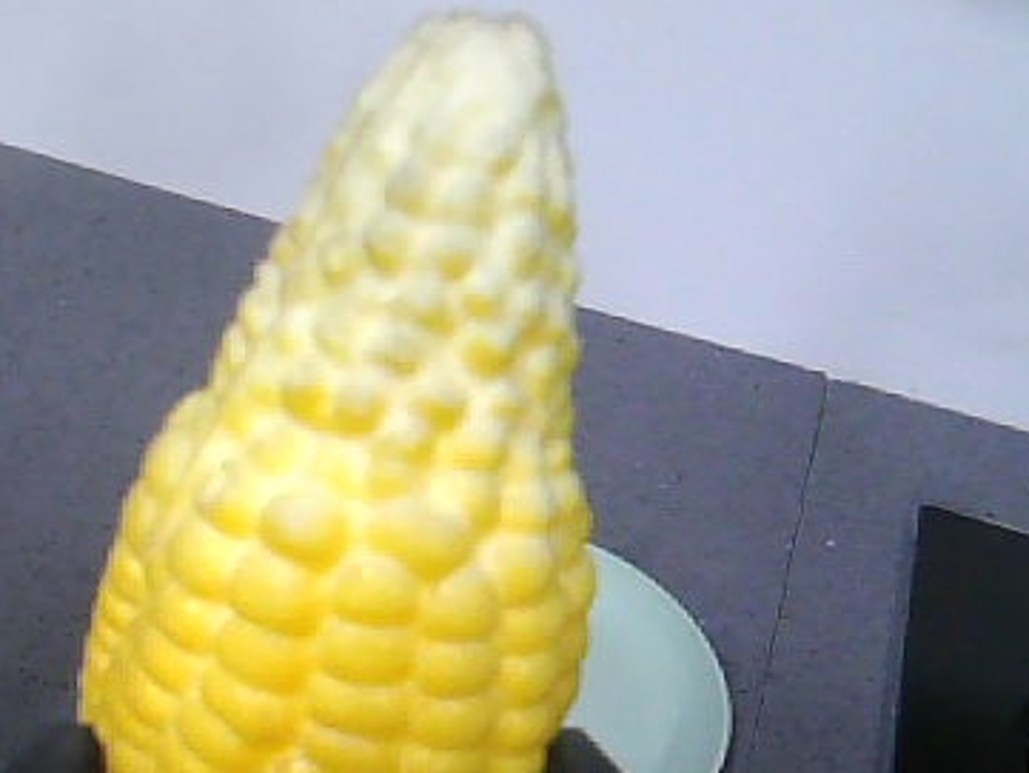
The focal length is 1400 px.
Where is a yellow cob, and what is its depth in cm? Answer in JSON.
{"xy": [337, 637], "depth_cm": 9.9}
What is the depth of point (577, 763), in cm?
10.8
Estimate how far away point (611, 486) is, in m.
0.78
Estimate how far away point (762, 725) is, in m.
0.66
